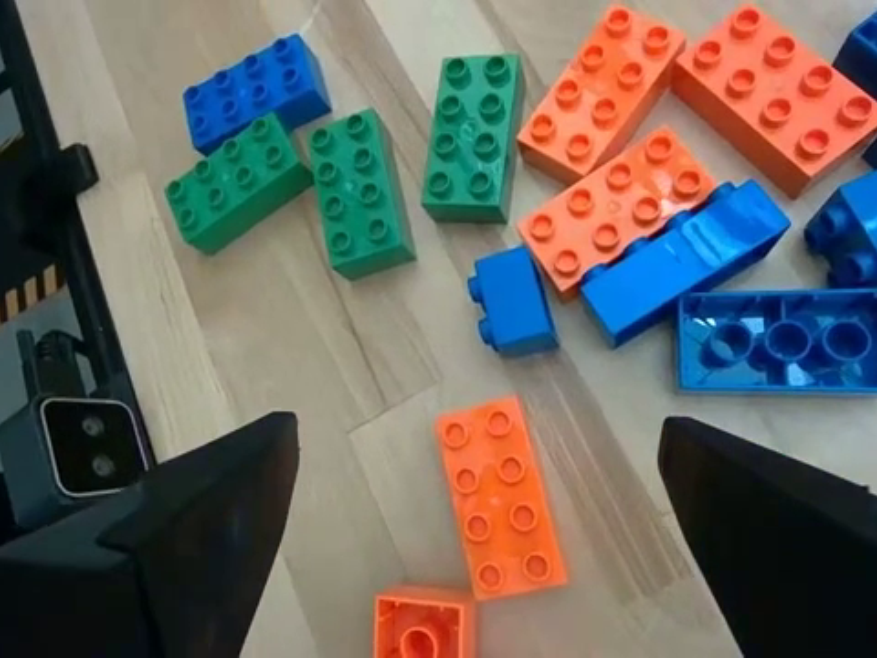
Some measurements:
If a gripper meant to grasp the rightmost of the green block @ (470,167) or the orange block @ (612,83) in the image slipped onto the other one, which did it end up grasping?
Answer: the green block
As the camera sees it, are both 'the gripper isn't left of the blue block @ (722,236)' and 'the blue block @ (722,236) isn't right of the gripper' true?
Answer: no
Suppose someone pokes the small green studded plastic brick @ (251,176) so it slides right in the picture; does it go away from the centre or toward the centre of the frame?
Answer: toward the centre
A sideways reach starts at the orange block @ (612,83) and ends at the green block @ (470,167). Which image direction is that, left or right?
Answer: left
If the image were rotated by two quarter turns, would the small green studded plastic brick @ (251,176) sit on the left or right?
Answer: right
